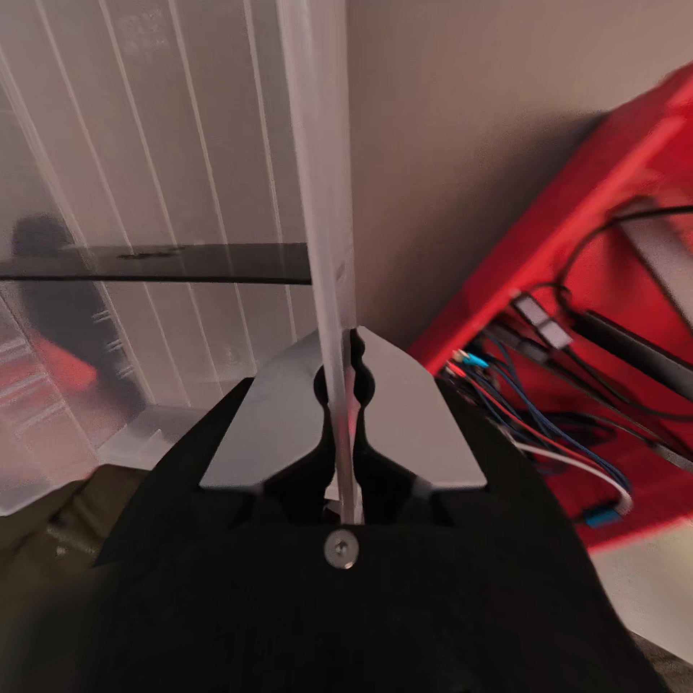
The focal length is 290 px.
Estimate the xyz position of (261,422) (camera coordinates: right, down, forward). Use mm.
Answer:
(-23, 21, 80)

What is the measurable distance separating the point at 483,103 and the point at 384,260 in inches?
4.71

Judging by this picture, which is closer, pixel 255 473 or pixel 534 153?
pixel 255 473

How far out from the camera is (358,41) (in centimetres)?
18.7

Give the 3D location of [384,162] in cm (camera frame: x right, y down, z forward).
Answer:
(2.8, -13.8, 21.9)

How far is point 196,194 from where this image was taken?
0.553ft

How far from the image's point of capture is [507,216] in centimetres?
22.0

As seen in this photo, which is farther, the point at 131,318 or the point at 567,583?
the point at 131,318

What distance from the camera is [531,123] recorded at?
0.190 meters

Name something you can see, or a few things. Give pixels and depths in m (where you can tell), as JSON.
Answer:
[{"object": "red tray", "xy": [555, 232], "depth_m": 0.134}, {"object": "clear plastic box", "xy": [330, 225]}]

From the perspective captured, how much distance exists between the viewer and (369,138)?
0.213 meters

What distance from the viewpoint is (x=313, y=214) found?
71 millimetres

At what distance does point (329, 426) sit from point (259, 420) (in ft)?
0.064

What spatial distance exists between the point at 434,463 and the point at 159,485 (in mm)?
62

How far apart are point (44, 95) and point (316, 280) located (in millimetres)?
192

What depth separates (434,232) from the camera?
23.6 cm

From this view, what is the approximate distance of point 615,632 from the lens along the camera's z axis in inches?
1.73

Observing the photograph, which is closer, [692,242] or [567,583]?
[567,583]
